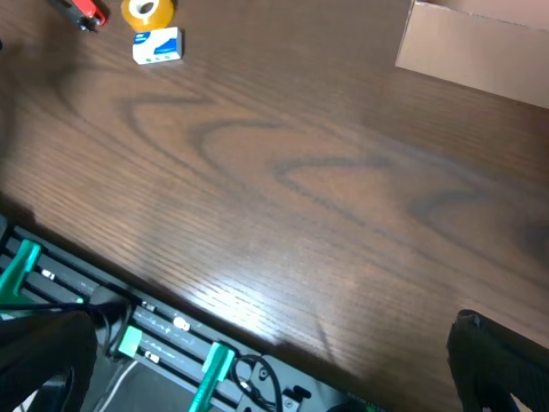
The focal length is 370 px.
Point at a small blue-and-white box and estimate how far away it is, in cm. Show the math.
Pixel: (157, 45)
Opposite edges: (133, 49), (181, 42)
Size in pixels = sqrt((181 - 133)^2 + (49 - 42)^2) = 49 px
Real size ≈ 5.6 cm
Distance = focal length * real size / size in pixels = 370 * 5.6 / 49 = 42.3 cm
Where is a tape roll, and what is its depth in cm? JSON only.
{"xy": [146, 22], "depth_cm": 41.3}
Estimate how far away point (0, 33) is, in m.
0.47
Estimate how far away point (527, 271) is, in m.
0.31
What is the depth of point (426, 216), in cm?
33.7
